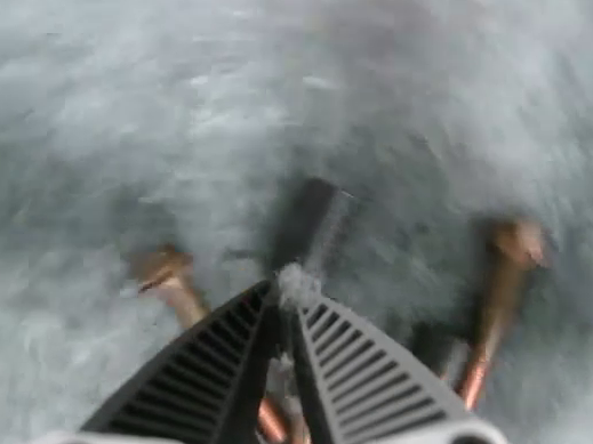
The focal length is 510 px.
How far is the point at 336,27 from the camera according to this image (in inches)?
6.65

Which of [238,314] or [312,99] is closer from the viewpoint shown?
[238,314]

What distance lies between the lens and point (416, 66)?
17.1 centimetres

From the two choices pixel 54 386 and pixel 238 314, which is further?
pixel 54 386

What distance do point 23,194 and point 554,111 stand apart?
0.576 feet

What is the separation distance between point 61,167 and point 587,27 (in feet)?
0.590

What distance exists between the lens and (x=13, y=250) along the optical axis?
0.536ft

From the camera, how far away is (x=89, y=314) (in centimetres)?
16.6

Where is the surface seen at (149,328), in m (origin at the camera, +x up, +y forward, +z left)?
(-0.034, 0.168, 0.048)

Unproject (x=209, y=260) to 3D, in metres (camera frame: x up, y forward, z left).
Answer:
(-0.013, 0.169, 0.028)

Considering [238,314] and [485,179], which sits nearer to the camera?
[238,314]

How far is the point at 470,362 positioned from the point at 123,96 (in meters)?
0.141

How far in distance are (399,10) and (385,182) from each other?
0.186ft

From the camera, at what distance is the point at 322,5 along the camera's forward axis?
16.8cm

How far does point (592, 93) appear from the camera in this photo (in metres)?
0.174

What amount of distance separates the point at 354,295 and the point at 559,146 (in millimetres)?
86

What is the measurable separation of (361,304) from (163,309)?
65 mm

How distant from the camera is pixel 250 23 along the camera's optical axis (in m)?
0.167

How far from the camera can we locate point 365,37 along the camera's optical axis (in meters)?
0.170

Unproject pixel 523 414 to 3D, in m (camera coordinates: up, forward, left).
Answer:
(-0.067, 0.179, -0.079)

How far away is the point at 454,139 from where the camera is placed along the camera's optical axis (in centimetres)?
17.3
